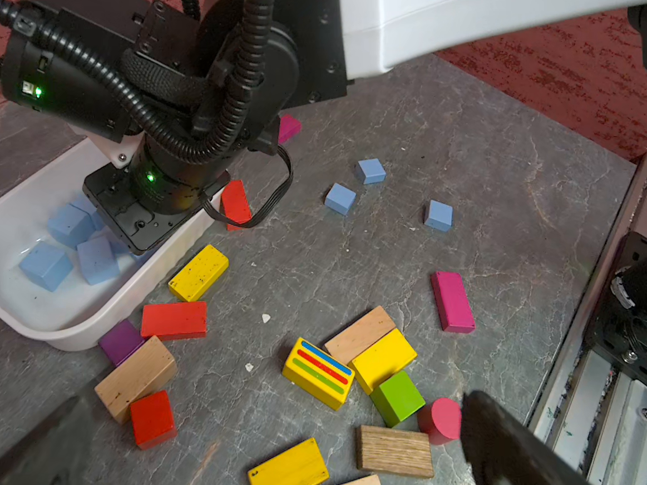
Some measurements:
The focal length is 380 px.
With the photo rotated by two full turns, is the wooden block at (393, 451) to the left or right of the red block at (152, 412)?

right

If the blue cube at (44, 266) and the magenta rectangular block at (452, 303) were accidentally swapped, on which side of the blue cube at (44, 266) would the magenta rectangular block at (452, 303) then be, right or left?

left

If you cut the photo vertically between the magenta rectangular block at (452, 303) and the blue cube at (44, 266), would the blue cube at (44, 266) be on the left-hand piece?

yes

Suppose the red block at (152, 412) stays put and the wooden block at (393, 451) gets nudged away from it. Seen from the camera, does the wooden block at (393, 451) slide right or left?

right

